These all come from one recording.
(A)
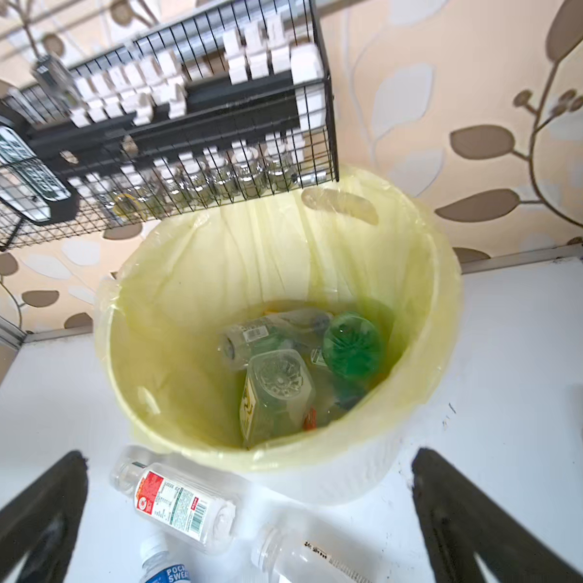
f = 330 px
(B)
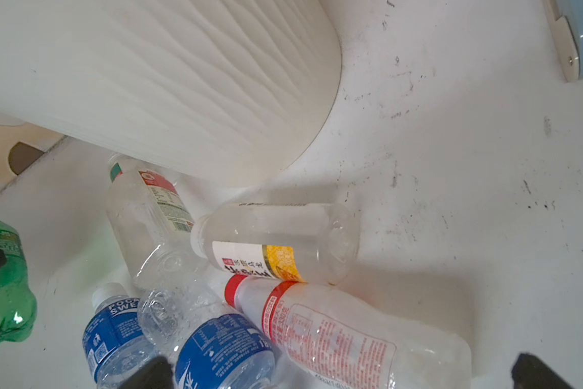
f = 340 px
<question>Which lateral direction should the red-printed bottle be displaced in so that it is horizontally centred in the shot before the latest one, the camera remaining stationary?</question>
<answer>right</answer>
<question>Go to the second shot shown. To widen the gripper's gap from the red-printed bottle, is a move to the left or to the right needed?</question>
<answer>left</answer>
